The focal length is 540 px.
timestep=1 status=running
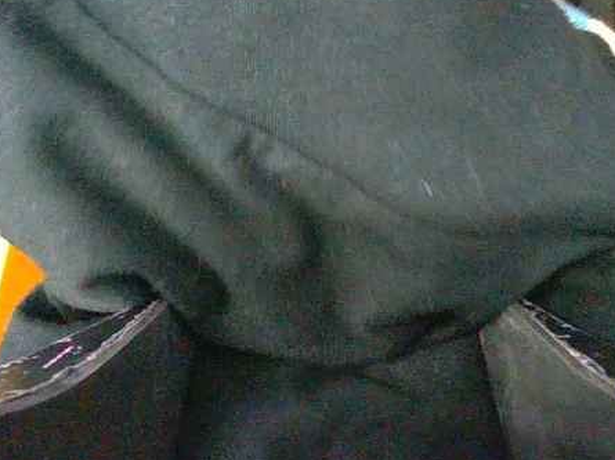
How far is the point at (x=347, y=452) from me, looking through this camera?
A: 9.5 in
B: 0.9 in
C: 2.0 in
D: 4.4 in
D: 4.4 in
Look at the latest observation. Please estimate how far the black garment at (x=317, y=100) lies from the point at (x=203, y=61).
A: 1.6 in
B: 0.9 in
B: 0.9 in
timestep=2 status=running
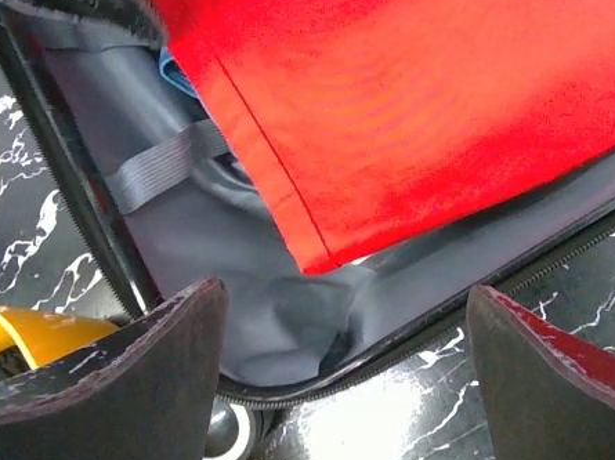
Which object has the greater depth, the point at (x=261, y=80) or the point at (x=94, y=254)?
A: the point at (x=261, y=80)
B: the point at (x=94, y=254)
A: the point at (x=261, y=80)
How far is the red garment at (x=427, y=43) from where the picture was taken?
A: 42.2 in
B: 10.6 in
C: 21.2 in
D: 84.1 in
B: 10.6 in
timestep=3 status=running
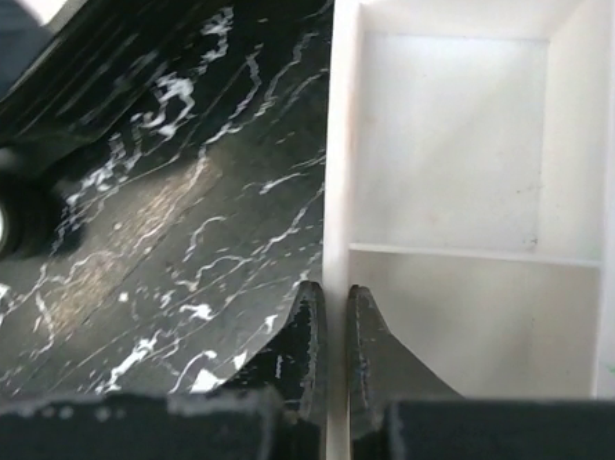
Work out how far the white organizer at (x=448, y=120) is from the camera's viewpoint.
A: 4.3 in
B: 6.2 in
B: 6.2 in
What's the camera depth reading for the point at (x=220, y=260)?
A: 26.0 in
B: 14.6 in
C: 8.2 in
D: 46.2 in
B: 14.6 in
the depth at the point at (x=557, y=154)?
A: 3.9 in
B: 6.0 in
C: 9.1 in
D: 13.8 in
B: 6.0 in
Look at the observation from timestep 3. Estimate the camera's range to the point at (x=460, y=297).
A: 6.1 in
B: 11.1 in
A: 6.1 in
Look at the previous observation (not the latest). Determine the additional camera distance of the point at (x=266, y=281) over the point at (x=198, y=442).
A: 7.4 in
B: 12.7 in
A: 7.4 in
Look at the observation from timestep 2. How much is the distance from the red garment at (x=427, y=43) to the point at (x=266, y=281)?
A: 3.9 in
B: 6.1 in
B: 6.1 in
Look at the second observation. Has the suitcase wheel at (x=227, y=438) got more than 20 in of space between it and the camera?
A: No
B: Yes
A: No
